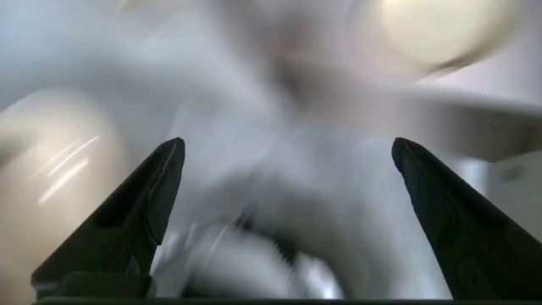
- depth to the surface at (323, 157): 30.0 inches
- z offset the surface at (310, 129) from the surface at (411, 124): 8.6 inches
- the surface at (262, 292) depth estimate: 20.6 inches
